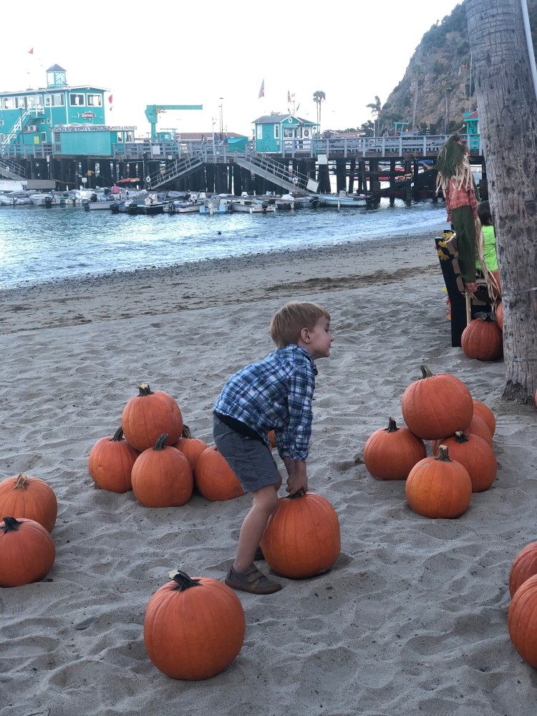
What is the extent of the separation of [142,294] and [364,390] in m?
8.31

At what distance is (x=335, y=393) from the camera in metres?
6.34

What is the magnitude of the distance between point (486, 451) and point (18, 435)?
3551mm

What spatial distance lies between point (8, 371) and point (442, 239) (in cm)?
468

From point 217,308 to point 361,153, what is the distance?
166ft

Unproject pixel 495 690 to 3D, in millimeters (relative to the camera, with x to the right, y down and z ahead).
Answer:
(852, 1247, 2662)

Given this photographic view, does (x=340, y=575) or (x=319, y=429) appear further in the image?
(x=319, y=429)

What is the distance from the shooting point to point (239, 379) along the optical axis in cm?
353

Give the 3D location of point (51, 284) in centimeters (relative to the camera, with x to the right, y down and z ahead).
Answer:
(-578, -196, 1894)

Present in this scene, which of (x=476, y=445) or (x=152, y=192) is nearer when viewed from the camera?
(x=476, y=445)

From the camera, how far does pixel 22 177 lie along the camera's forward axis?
74.2m

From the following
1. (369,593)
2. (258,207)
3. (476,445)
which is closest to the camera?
(369,593)

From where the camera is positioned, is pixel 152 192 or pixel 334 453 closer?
pixel 334 453

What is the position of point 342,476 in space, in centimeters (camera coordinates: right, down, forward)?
(49, 79, 473)

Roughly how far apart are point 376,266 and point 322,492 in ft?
42.3

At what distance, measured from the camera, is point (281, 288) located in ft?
43.9

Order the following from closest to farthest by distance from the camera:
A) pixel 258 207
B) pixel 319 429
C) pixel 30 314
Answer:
pixel 319 429
pixel 30 314
pixel 258 207

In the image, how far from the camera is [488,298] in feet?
24.2

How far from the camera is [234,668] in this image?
2.90m

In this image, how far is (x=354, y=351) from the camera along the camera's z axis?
24.8ft

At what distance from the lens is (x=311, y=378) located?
343 centimetres

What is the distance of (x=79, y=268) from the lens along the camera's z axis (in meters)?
24.1

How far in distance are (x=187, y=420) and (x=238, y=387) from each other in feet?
7.91
